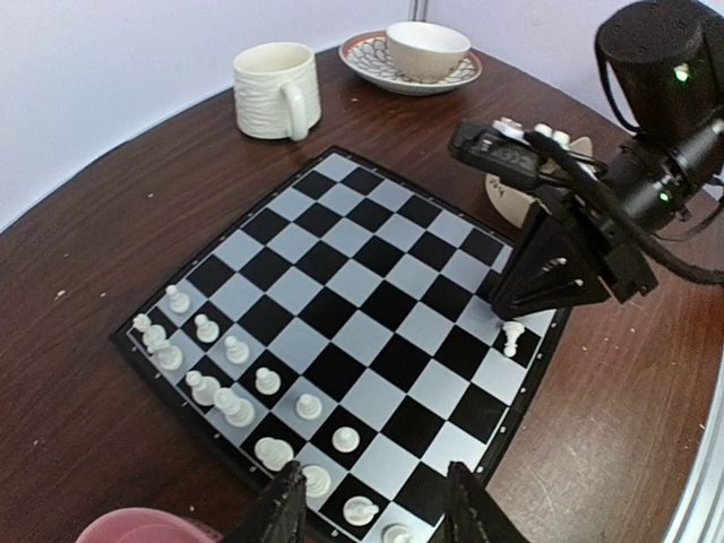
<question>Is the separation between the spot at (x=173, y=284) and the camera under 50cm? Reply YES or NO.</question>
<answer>YES</answer>
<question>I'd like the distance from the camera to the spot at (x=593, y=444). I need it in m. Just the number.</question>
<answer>0.24</answer>
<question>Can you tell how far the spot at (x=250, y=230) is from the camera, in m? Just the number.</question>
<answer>0.31</answer>
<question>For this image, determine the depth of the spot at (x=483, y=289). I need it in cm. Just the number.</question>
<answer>29</answer>
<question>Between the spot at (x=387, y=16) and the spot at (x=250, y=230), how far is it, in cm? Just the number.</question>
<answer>61</answer>
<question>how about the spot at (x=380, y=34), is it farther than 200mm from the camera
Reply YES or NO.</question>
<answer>YES</answer>
